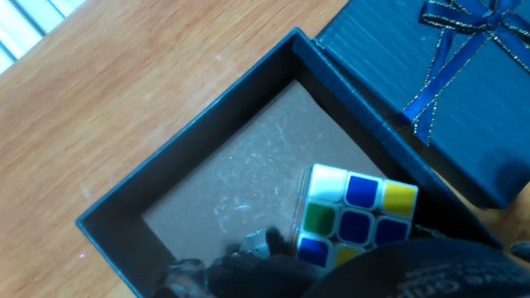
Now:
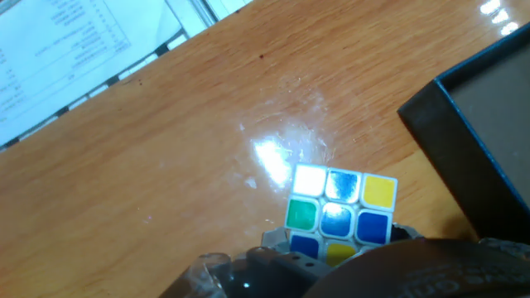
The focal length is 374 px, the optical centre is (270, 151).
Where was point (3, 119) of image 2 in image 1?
out of view
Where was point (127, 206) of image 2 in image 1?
out of view
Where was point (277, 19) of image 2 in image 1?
out of view
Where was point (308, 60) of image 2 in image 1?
[29, 170]
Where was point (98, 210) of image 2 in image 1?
out of view
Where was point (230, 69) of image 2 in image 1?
out of view
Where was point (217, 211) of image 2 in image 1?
out of view
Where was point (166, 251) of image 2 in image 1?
out of view
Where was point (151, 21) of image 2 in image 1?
out of view
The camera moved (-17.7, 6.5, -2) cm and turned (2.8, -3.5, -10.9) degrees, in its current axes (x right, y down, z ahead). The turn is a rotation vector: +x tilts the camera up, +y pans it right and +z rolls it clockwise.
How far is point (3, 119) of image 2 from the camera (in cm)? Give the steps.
Same point in image 1: out of view, so can't triangulate
Depth by eye ≈ 29.0 cm
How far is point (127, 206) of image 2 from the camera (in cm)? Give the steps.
Same point in image 1: out of view, so can't triangulate
Depth by eye ≈ 27.6 cm
